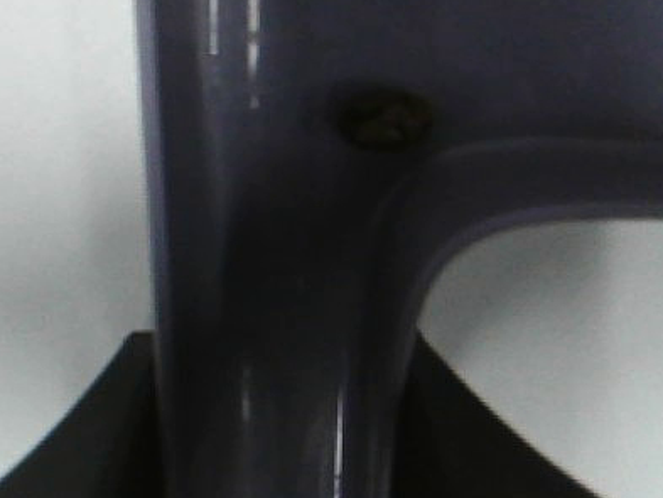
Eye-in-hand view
<question>What depth would a depth sensor at the camera report for the surface at 582,468? No need to be exact.</question>
<answer>About 14cm</answer>
<question>Estimate the distance that separates the surface at 112,431 and the surface at 530,117. No need to be exact.</question>
<answer>About 7cm</answer>
<question>Distance from camera: which is greater, the surface at 112,431 or the surface at 486,147?</question>
<answer>The surface at 486,147</answer>
<question>Less than 26cm between the lens and the surface at 530,117? (yes/no)</question>
<answer>Yes</answer>
